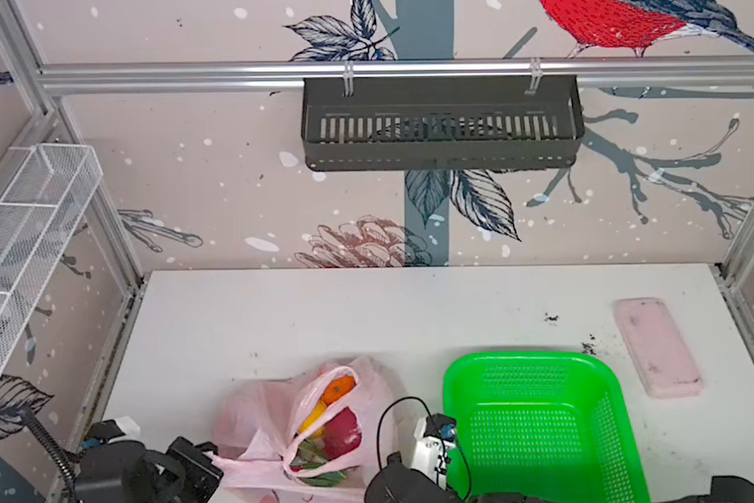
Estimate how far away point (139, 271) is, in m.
1.28
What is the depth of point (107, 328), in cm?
122.1
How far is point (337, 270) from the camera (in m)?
1.29
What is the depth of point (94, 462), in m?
0.57
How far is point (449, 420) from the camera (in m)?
0.77
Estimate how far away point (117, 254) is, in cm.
122.4
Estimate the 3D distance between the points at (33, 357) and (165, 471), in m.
0.45
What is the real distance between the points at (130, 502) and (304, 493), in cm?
27.0
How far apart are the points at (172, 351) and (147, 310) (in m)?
0.14
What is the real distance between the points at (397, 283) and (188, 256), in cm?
42.2
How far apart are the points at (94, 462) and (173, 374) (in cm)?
53.6
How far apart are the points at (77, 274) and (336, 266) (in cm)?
47.6
